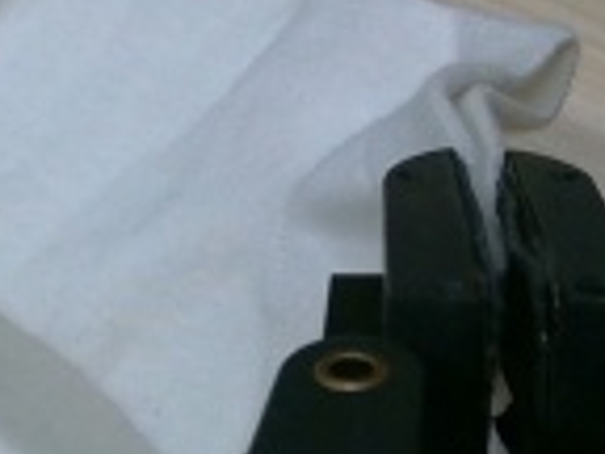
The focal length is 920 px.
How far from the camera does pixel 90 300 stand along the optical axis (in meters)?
0.15

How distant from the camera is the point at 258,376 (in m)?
0.12

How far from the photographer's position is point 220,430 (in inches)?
4.81

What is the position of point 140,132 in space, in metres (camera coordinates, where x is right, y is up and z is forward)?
(-0.029, 0.017, 0.170)

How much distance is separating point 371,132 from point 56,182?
0.07m

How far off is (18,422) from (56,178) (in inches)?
2.12

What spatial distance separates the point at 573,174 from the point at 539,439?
0.110ft

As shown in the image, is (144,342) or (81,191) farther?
(81,191)

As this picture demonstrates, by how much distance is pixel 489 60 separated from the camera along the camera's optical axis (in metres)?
0.13

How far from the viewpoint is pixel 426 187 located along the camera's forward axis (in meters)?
0.10

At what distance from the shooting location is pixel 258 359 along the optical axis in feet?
0.41

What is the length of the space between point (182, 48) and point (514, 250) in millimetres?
103

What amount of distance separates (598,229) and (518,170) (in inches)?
0.72

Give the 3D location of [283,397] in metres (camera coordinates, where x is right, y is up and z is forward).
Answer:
(-0.001, -0.012, 0.069)

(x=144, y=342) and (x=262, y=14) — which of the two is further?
(x=262, y=14)

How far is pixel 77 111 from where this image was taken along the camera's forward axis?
17.5 cm

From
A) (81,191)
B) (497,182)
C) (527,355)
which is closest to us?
(527,355)

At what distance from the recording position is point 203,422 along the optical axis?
0.409ft

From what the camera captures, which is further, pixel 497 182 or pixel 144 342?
pixel 144 342

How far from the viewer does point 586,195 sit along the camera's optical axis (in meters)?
0.09

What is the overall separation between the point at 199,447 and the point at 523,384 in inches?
2.13

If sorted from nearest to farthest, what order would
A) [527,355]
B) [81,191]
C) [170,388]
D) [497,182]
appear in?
1. [527,355]
2. [497,182]
3. [170,388]
4. [81,191]

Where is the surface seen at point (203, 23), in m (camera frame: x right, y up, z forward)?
(-0.019, 0.039, 0.177)
